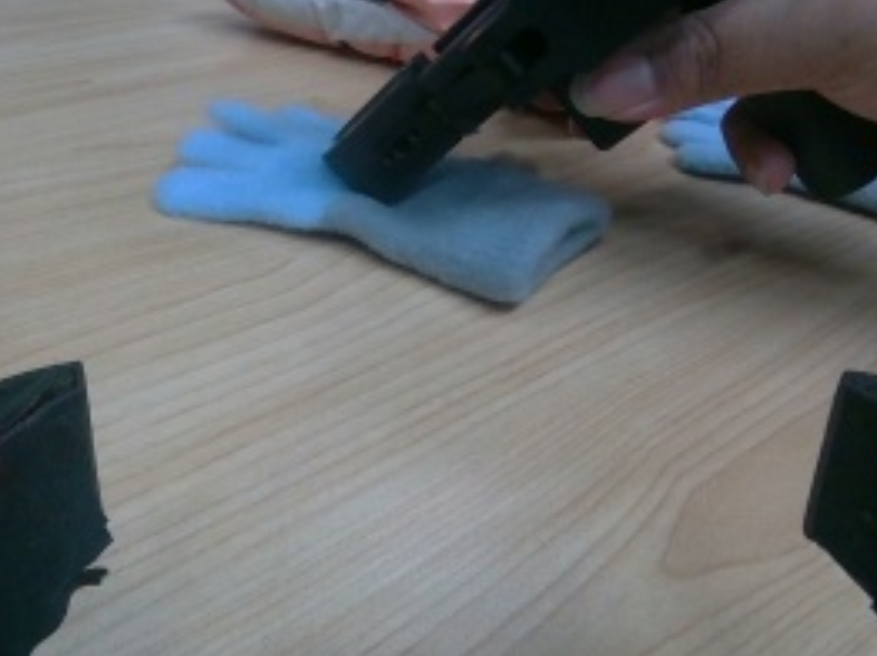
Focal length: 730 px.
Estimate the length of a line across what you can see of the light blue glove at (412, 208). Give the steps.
True size: about 14.1 cm
Endpoints: (181, 146), (581, 253)
Size in the image = sqrt((581 - 181)^2 + (253 - 146)^2) = 414 px
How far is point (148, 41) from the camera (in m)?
0.34
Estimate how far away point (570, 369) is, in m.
0.19
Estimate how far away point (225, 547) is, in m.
0.14
